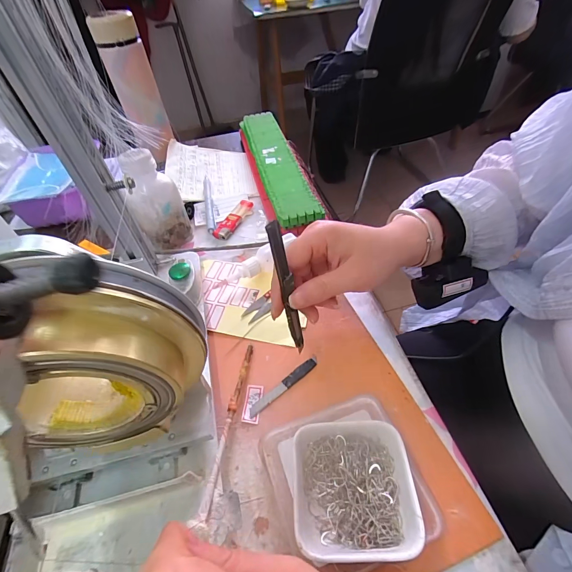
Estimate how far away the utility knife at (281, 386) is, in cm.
30.5
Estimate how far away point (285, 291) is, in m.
0.26
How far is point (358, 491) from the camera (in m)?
0.21
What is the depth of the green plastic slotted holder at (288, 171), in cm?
53.0
